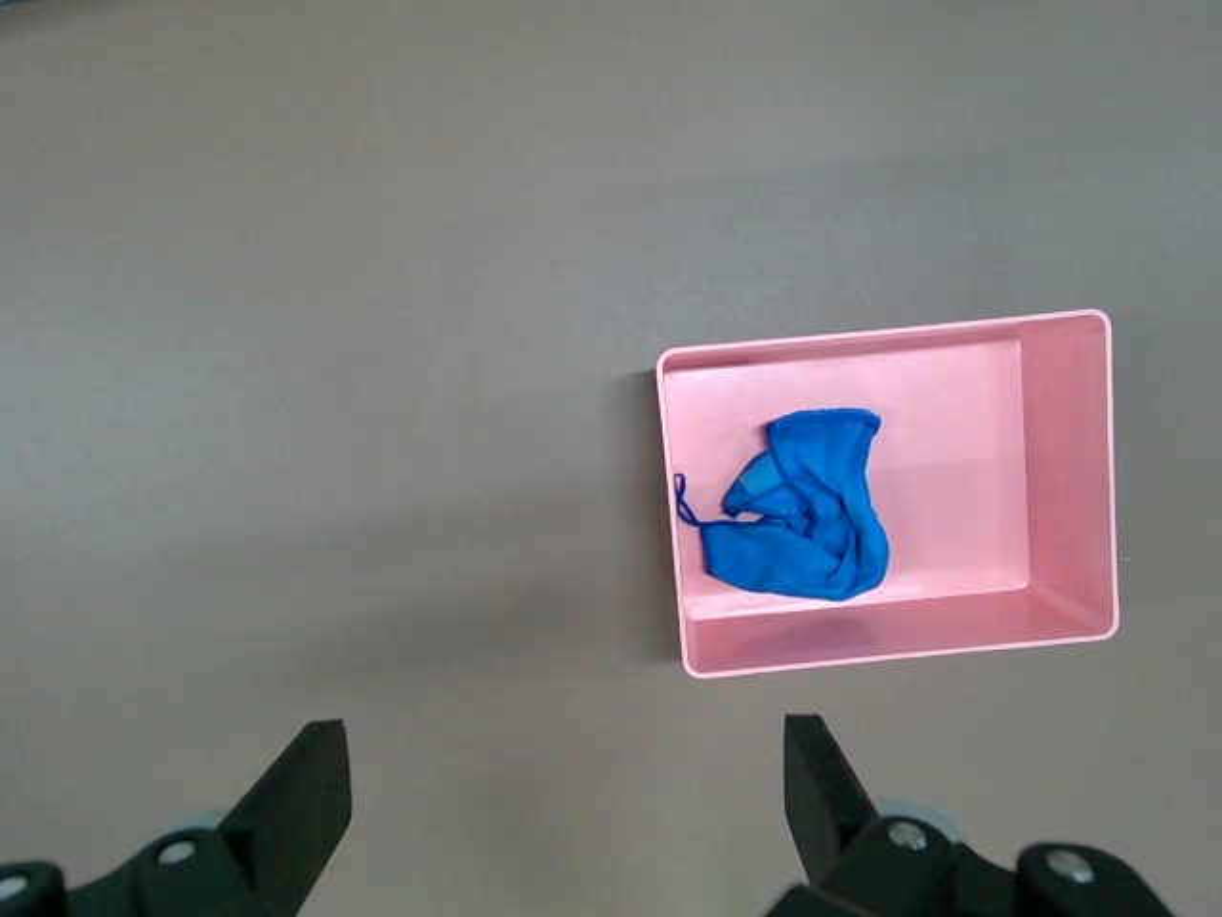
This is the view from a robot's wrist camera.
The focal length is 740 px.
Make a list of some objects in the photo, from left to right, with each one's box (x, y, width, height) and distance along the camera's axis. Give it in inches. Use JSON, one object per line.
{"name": "pink plastic tray", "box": [657, 311, 462, 367], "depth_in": 24.7}
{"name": "blue fabric pouch", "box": [674, 409, 216, 191], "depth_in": 24.3}

